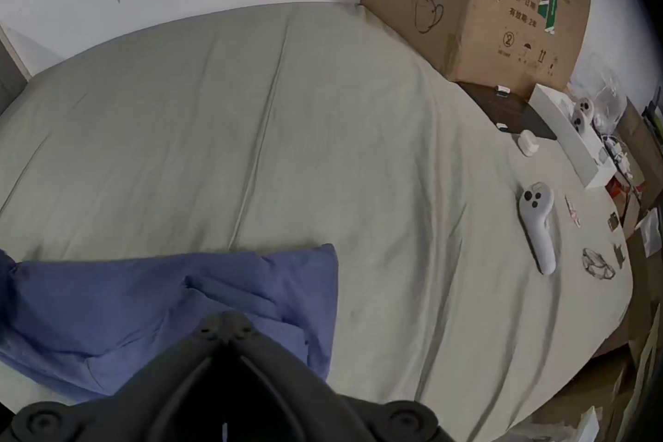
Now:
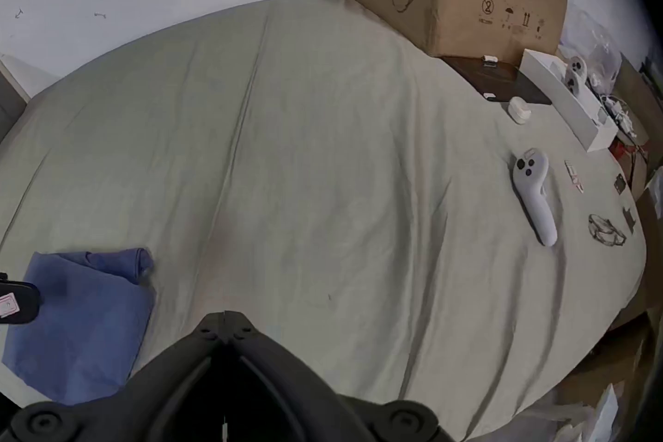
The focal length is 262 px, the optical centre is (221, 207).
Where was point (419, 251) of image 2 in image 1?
[436, 272]
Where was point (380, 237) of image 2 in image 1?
[400, 255]
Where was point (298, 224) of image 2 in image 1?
[322, 236]
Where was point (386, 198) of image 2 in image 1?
[407, 217]
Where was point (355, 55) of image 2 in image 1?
[377, 70]
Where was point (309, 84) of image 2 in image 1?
[332, 94]
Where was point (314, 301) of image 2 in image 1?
[337, 315]
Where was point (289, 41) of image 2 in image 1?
[311, 48]
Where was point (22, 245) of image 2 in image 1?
[16, 229]
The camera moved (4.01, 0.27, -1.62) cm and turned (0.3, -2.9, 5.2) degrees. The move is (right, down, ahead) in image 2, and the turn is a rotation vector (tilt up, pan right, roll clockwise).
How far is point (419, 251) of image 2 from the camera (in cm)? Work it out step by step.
In image 1: (436, 272)
Lens distortion: too large to triangulate
Depth ~ 21.3 cm
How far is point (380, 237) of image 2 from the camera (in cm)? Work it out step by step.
In image 1: (400, 255)
Lens distortion: too large to triangulate
Depth ~ 23.5 cm
